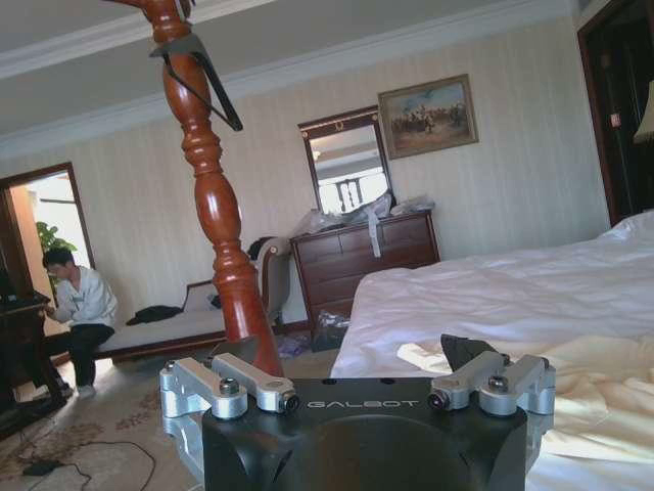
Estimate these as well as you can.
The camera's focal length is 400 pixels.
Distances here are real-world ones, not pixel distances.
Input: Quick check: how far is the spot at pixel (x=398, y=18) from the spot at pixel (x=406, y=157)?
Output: That's roughly 1.15 m.
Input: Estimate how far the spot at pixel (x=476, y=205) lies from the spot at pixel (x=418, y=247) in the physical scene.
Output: Approximately 0.83 m.
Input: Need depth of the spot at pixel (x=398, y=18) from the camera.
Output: I'd say 3.38 m.
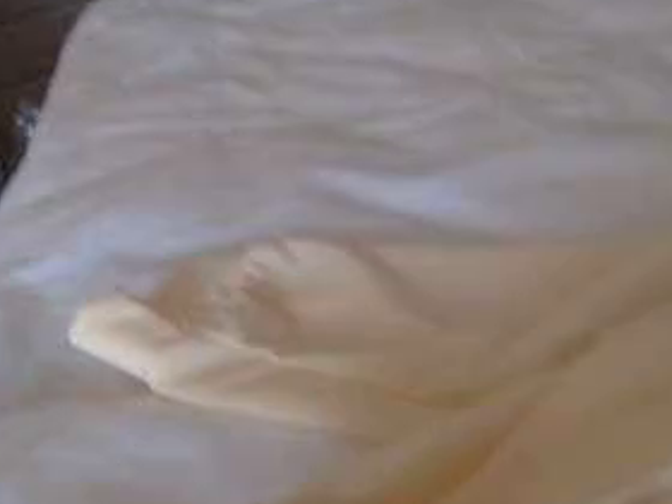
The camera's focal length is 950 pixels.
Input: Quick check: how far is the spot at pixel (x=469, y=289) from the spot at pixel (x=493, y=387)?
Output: That's roughly 0.08 m.
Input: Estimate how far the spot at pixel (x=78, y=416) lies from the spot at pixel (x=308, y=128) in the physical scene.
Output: Approximately 0.36 m.
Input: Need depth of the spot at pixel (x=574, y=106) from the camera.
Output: I'd say 0.61 m.
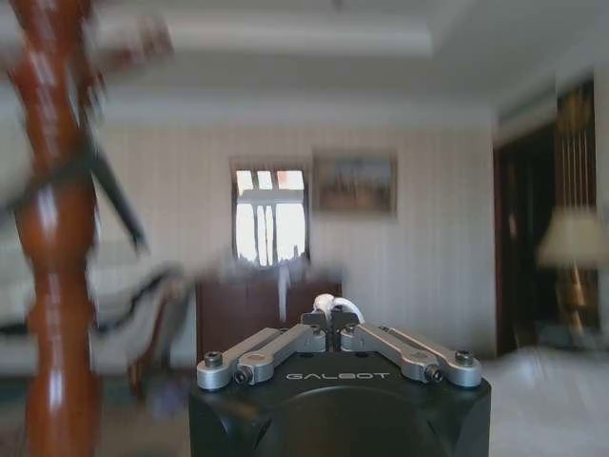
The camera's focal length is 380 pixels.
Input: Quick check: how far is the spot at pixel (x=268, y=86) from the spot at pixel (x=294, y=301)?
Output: That's roughly 1.82 m.
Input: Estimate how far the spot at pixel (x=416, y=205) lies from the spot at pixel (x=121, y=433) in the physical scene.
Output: Approximately 2.96 m.
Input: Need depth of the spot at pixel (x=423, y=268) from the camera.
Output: I'd say 3.58 m.
